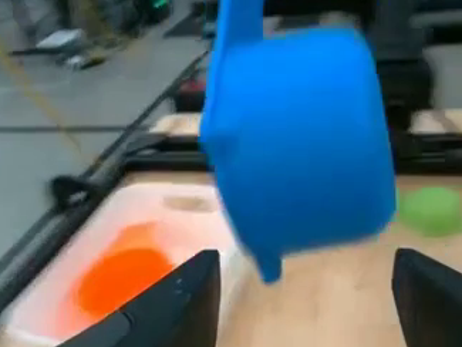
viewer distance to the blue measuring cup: 0.117m
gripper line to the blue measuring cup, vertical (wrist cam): up 0.033m
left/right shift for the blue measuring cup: left 0.003m
